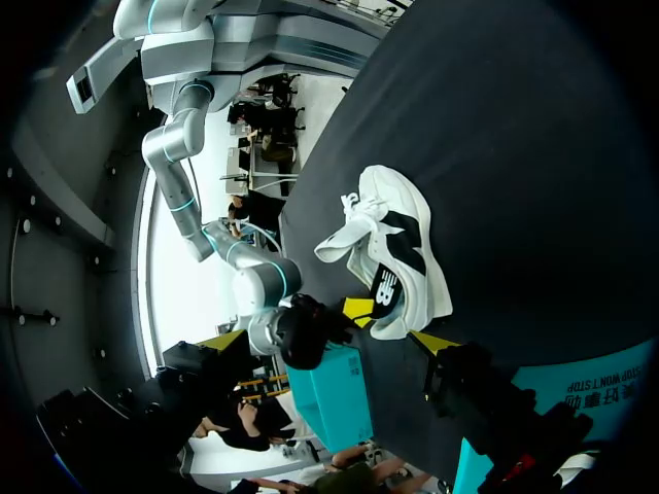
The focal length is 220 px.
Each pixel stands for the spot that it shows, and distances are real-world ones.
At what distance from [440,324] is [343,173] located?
0.42 m

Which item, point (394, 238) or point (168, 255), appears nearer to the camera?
point (394, 238)

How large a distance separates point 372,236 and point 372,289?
0.07 metres

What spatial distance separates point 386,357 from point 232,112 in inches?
146.22

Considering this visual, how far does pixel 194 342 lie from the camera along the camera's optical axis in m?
2.52

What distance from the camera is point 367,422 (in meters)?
0.46

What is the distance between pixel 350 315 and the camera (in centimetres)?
29.4

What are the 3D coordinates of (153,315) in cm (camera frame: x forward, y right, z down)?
(235.9, -257.1, 93.6)

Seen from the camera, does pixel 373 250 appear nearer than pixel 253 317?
Yes

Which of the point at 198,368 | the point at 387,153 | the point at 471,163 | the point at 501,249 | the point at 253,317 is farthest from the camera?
the point at 253,317

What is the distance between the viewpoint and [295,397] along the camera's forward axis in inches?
28.75

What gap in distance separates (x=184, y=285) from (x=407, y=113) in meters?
3.35

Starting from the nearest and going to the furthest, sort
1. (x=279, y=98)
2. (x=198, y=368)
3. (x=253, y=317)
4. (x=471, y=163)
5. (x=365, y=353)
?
(x=198, y=368)
(x=471, y=163)
(x=253, y=317)
(x=365, y=353)
(x=279, y=98)

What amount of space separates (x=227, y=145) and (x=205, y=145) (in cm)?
43.9

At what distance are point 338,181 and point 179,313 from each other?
314.3 cm

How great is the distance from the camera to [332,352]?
21.68 inches

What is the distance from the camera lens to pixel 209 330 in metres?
2.66

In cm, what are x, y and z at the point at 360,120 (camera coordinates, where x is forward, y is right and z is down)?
(43.6, 7.7, -30.5)

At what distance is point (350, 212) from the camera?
0.34 meters

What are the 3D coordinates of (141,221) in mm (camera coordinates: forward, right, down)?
(2360, -2801, -459)

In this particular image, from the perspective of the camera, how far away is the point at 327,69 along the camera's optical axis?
651mm

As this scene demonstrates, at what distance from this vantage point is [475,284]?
0.24 m

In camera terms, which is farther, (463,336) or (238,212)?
(238,212)
